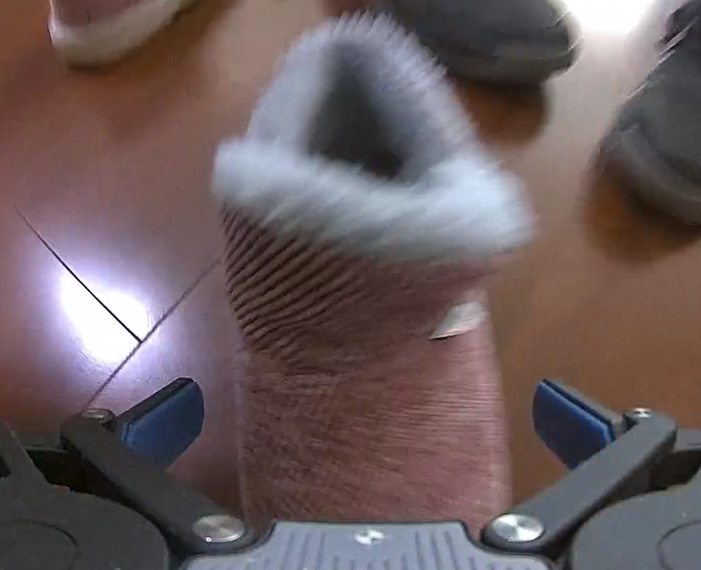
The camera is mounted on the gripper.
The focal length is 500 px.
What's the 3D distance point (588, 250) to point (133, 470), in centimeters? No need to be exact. 31 centimetres.
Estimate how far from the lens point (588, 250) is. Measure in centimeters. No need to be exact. 31 centimetres.
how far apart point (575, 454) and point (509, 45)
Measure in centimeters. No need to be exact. 32 centimetres.
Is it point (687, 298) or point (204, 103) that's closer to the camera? Point (687, 298).
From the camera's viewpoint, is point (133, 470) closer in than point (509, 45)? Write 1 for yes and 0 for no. 1
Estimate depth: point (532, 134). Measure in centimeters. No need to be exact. 35 centimetres.
